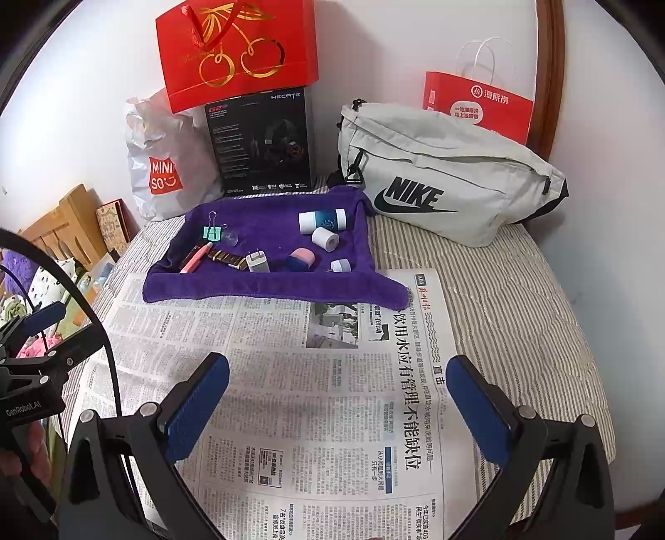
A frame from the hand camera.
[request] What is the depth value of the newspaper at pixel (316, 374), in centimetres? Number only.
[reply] 26.2
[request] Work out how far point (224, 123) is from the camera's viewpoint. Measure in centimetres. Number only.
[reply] 40.9
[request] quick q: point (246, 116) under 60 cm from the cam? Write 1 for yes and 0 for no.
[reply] 1
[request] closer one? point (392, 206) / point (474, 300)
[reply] point (474, 300)
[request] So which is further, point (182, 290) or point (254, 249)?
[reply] point (254, 249)
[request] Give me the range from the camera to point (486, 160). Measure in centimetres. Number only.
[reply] 31.1
